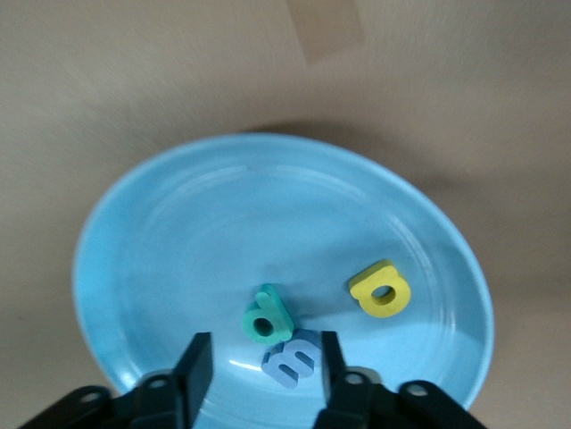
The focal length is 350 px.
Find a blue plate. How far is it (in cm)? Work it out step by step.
Location: (116, 223)
Opposite edges: (73, 281), (484, 281)
Apparent size = 484 - 73 = 411 px
Physical size ≈ 18.3 cm
Distance = focal length × physical size / apparent size = 350 × 18.3 / 411 = 15.6 cm
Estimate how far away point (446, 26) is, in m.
0.12
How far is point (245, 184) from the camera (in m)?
0.15
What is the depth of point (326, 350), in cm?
14.0
